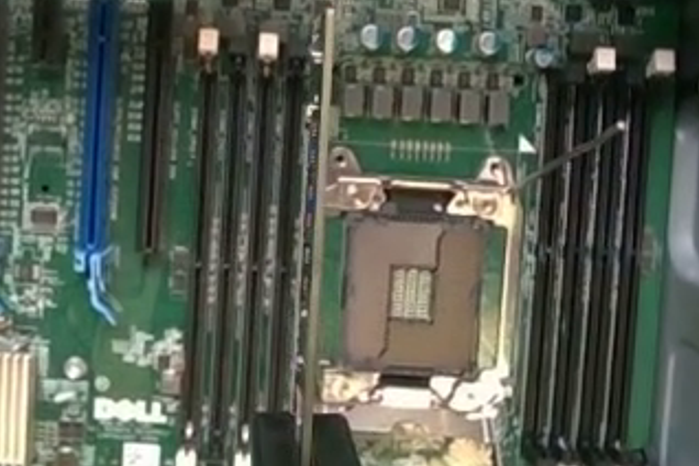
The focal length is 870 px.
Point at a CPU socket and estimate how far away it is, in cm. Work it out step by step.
Position in the image: (416, 293)
Edges: (412, 420), (424, 181)
Size in pixels = √((424 − 412)² + (420 − 181)²) = 239 px
Real size ≈ 8.5 cm
Distance from the camera = focal length × real size ÷ size in pixels = 870 × 8.5 ÷ 239 = 30.9 cm
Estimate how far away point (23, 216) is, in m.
0.317
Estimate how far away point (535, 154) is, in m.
0.313
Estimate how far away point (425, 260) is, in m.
0.314
